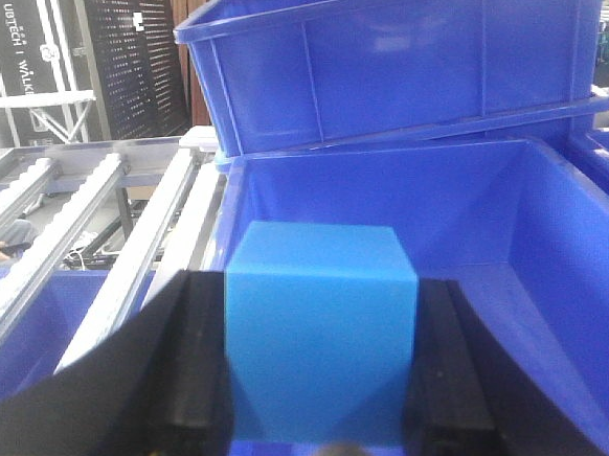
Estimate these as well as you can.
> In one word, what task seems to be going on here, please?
Sorting
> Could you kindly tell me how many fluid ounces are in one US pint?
There are 16 US fluid ounces in one US pint.
> Distance from camera: which is greater, the point at <72, 243> or the point at <573, 391>?
the point at <72, 243>
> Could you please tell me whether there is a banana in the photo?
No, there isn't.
> The light blue block at <320, 335>: less than 20 centimeters from camera? True or false?
true
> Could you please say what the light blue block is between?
The dark gripper fingers.
